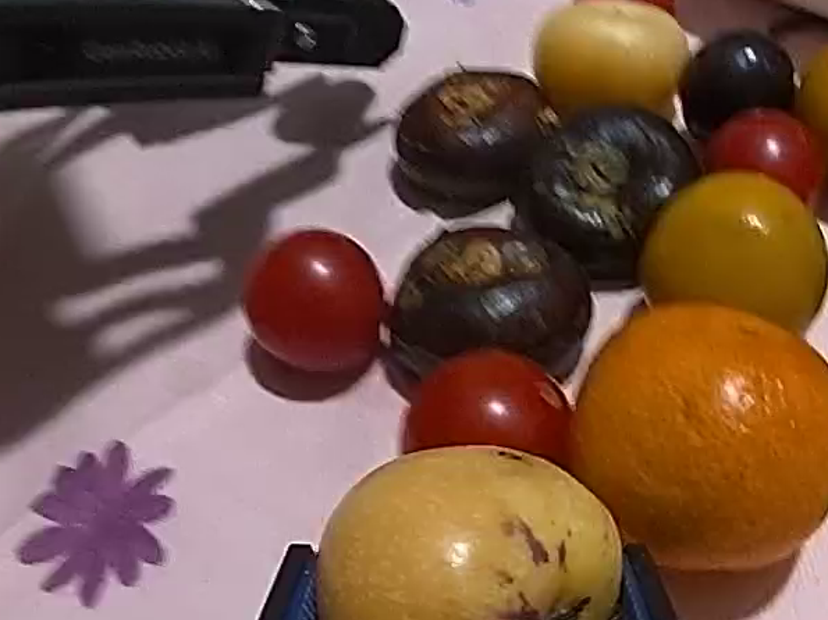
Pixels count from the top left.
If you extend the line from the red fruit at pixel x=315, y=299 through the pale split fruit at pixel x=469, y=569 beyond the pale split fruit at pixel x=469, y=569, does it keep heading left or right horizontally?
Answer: right
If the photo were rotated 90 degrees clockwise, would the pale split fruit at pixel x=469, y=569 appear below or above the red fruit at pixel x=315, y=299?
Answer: below
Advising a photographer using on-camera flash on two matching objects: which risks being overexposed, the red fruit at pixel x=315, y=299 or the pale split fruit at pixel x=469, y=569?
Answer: the pale split fruit
